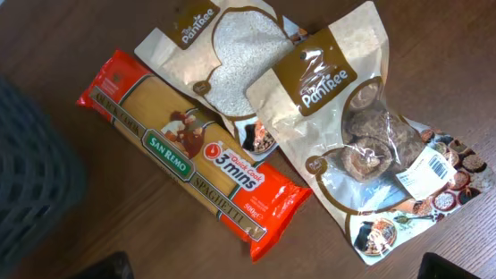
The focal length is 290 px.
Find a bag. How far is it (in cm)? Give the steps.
Pixel: (392, 174)
Endpoints: (303, 43), (432, 225)
Size in the image = √((432 − 303)² + (225 − 43)²) = 223 px
True size ≈ 22.5 cm
Distance from the camera = focal length × true size / size in the image = 290 × 22.5 / 223 = 29.3 cm
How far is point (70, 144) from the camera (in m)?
0.40
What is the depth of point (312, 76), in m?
0.30
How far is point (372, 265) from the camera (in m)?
0.31
